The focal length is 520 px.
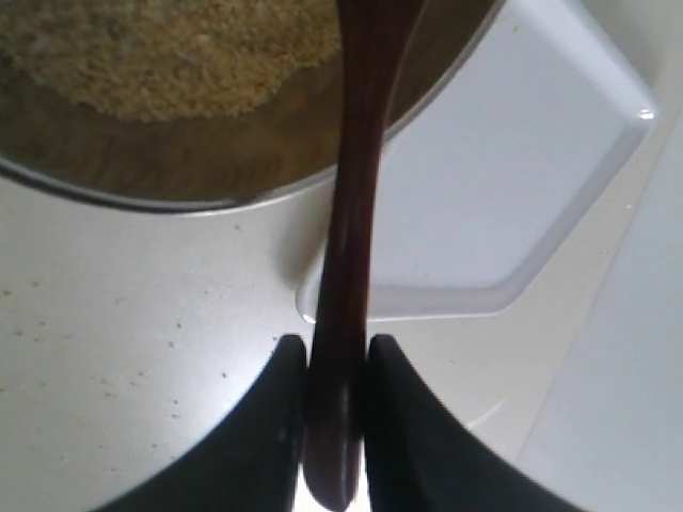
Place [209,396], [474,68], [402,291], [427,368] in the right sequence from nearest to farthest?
1. [474,68]
2. [209,396]
3. [402,291]
4. [427,368]

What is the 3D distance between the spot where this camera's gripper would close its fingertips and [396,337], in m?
0.261

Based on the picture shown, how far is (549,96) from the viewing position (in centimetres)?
29.5

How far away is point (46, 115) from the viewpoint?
0.099 metres

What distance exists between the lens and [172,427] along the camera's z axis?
27.7 centimetres

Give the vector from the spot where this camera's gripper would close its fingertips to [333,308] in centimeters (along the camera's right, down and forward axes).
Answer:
(-0.1, -1.7, -1.4)

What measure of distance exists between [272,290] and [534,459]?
0.873 m

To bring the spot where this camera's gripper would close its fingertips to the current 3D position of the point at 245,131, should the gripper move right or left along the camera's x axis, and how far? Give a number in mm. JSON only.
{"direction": "left", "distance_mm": 23}

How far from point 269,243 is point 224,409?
0.385 ft

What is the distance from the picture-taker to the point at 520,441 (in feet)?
3.054

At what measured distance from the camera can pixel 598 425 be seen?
0.731 metres

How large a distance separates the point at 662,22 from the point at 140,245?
33.0 centimetres

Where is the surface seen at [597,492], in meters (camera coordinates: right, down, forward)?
(0.394, 0.396, 0.813)

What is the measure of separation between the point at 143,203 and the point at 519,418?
2.740 feet

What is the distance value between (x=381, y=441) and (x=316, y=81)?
9.1cm

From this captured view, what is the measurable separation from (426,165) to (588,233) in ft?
0.924

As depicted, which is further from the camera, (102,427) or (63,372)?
(102,427)

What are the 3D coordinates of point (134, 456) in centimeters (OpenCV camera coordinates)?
(-10.5, 11.4, 27.2)

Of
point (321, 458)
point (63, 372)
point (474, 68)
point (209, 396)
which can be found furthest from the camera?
point (209, 396)

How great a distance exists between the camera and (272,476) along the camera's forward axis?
0.220 ft

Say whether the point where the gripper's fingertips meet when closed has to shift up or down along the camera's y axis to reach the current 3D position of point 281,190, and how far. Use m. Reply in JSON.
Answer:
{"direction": "up", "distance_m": 0.042}

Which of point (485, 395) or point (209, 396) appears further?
point (485, 395)

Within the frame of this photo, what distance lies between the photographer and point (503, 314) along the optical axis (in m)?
0.479

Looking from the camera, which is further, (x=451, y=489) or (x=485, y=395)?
(x=485, y=395)

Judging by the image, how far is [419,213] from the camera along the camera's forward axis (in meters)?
0.291

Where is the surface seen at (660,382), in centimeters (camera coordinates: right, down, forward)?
(35.7, 16.6, 59.2)

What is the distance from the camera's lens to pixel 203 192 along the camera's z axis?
11.3 centimetres
